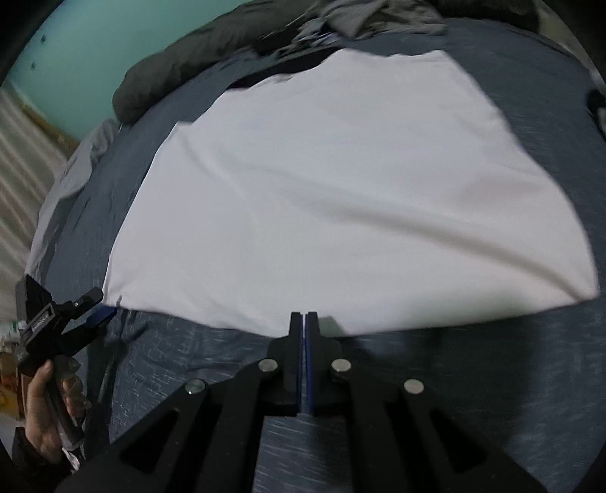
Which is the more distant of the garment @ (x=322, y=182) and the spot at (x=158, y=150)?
the spot at (x=158, y=150)
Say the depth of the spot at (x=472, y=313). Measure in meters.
0.095 meters
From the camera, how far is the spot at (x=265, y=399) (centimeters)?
6.8 centimeters
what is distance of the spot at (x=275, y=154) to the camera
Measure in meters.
0.194 meters
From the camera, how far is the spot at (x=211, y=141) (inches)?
10.2 inches
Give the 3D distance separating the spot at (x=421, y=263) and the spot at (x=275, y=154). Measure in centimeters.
15.4 centimeters
